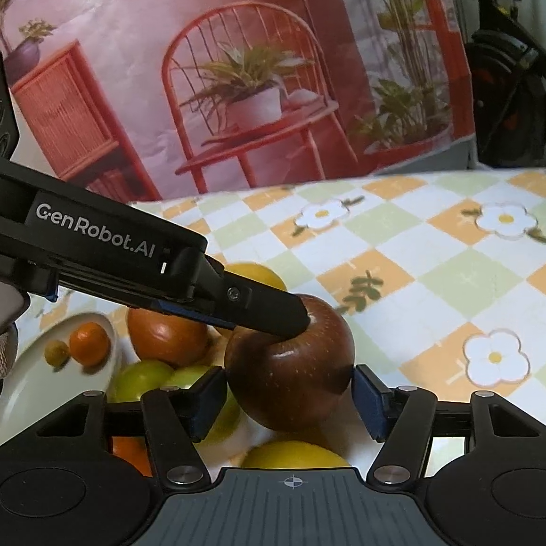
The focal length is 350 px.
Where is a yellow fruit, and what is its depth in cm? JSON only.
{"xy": [282, 454], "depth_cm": 12.8}
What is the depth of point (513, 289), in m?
0.201
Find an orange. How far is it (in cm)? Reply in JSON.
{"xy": [89, 341], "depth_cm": 27.1}
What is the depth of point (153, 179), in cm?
81.0
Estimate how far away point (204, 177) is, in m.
0.861
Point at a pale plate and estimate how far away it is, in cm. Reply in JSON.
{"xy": [34, 390], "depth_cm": 28.4}
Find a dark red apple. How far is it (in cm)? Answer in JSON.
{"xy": [288, 384], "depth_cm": 13.1}
